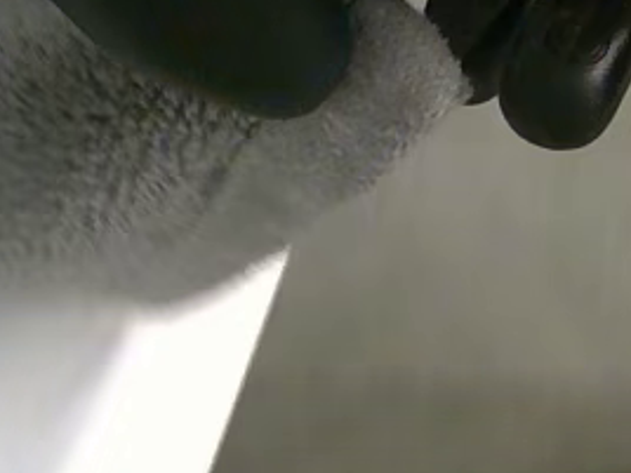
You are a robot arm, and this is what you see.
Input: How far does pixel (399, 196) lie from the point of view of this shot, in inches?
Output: 30.5 in.
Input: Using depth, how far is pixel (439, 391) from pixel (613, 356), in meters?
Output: 0.169 m.
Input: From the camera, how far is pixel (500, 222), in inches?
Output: 30.3 in.
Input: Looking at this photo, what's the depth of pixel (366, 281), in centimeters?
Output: 83.3 cm.
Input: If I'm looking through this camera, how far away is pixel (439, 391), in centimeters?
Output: 89.5 cm.
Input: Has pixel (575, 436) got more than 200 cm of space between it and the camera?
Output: No.
